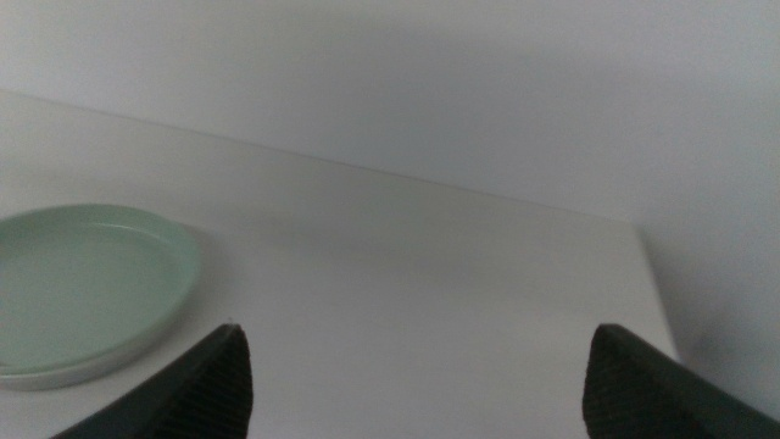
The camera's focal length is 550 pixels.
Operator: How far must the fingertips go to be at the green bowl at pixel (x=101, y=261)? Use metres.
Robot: 0.40 metres.
